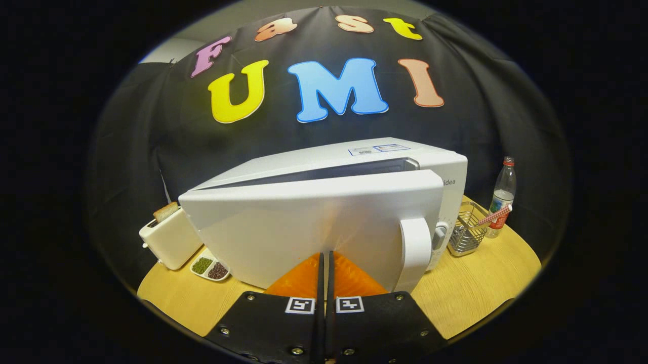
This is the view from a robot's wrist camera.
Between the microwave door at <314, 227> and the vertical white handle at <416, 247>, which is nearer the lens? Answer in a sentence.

Between the vertical white handle at <416, 247> and the microwave door at <314, 227>, the one closer to the camera is the vertical white handle.

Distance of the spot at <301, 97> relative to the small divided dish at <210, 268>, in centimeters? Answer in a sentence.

A string stretched from the small divided dish at <210, 268> to the spot at <301, 97> would measure 69.2 cm.

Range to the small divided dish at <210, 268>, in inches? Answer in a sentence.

The small divided dish at <210, 268> appears at a camera distance of 12.0 in.

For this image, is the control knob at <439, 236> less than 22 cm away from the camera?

Yep

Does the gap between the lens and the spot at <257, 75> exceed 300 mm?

Yep

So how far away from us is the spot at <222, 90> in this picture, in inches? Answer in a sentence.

The camera is separated from the spot at <222, 90> by 19.1 in.

